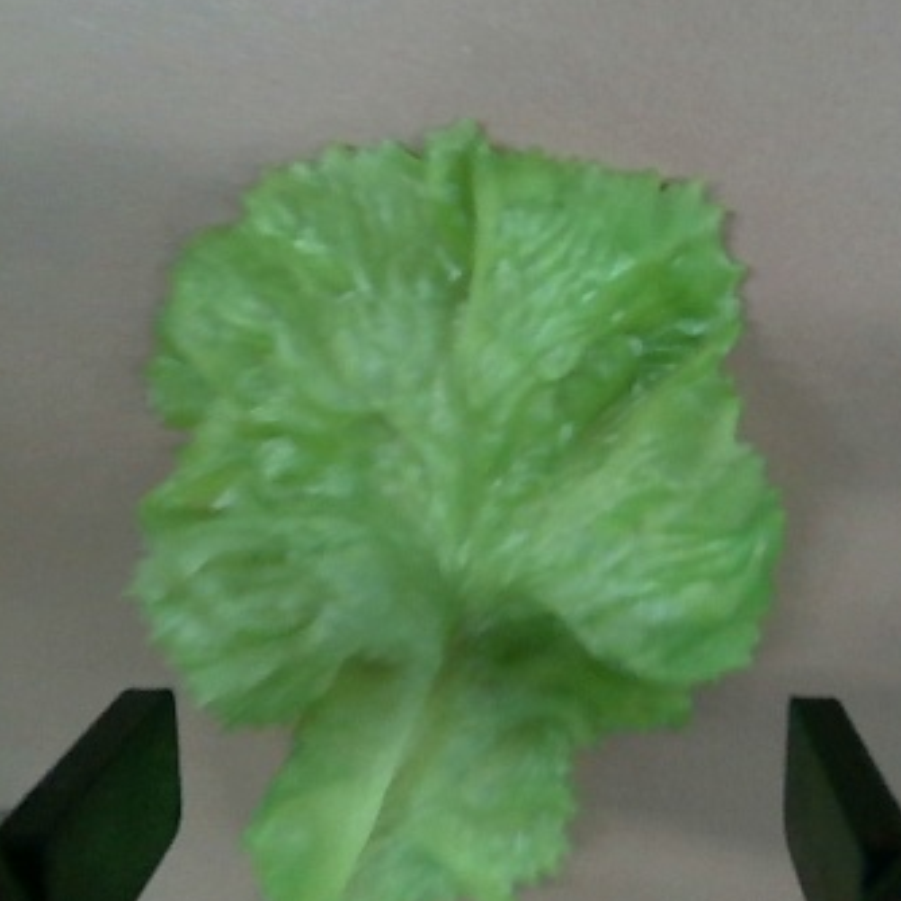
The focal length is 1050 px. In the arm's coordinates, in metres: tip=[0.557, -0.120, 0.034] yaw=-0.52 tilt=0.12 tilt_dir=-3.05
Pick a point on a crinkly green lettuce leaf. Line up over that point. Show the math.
Crinkly green lettuce leaf: pixel (465, 516)
Going straight down, the gripper lands at: (515, 633)
Gap right in the picture ≈ -0.009 m
Gap up in the picture ≈ 0.022 m
Picture right, in the arm's axes = (cos(yaw), sin(yaw)) = (cos(-0.52), sin(-0.52)) = (0.868, -0.497)
Picture up, in the arm's axes = (-sin(yaw), cos(yaw)) = (0.497, 0.868)
Move = gap right * picture right + gap up * picture up = -0.009 * (0.868, -0.497) + 0.022 * (0.497, 0.868) = (0.003, 0.024) m
Goal = tip + move = (0.557, -0.120) + (0.003, 0.024) = (0.560, -0.096) m
Distance to move = sqrt(0.003^2 + 0.024^2) = 0.024 m
Lined up already (within 0.02 m)? 0.024 >= 0.02, so no
